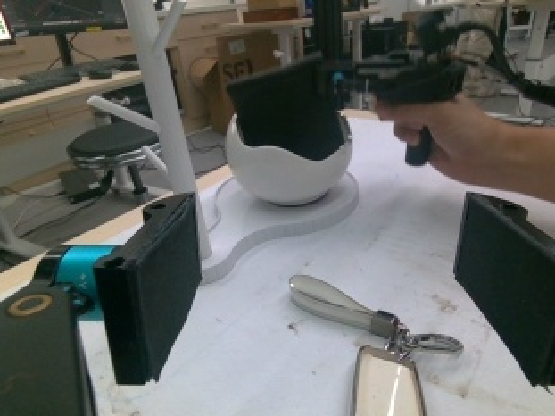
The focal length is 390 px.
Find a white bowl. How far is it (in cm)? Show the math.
Pixel: (288, 179)
Edge pixels: (228, 159), (349, 163)
Size in pixels = sqrt((349 - 228)^2 + (163 - 159)^2) = 121 px
True size: about 12.3 cm
Depth = focal length * true size / size in pixels = 390 * 12.3 / 121 = 39.6 cm
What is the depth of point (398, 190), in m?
0.459
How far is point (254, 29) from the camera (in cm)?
234.6
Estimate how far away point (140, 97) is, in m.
1.962
